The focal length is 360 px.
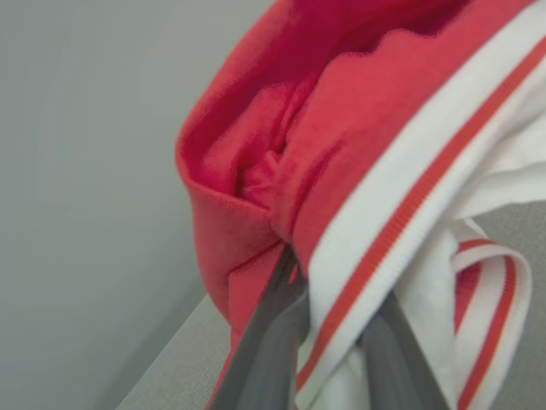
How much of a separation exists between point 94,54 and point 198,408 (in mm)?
360

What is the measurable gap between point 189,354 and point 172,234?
0.23 metres

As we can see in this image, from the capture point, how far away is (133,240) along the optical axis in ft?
1.70

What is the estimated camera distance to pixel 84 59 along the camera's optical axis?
37.8 centimetres

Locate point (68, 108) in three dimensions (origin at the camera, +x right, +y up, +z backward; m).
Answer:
(-0.212, 0.100, -0.391)

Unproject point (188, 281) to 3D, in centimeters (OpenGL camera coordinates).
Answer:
(-14.3, -13.2, -61.9)

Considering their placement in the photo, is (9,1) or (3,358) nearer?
(9,1)

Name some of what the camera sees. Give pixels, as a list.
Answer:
- garment [373,111]

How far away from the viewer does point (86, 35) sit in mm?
369

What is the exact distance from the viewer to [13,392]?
1.697ft

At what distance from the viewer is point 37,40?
348 mm

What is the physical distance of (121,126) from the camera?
1.420 ft

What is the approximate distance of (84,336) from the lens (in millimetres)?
546

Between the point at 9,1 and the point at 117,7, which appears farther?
the point at 117,7

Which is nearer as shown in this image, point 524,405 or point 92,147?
point 524,405

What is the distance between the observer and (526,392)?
0.21 metres

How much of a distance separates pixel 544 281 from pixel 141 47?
0.45 m

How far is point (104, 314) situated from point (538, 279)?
21.92 inches
